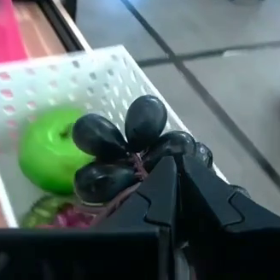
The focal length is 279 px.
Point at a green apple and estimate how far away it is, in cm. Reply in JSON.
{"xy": [51, 157], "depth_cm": 24.0}
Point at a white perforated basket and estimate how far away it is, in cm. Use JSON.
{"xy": [38, 80], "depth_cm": 24.2}
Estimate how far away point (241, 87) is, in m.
2.02
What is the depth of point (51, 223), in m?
0.22
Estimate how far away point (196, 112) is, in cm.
171.2
